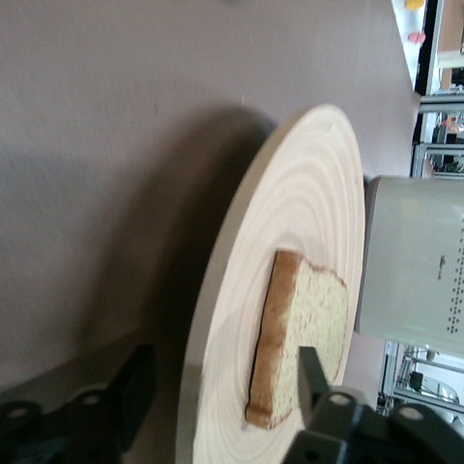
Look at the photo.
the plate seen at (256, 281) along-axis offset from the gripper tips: 5.0 centimeters
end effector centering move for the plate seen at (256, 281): Right: 1.4 centimeters, up: 3.2 centimeters
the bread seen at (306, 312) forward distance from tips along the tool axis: 8.9 centimeters
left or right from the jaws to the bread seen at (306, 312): Right
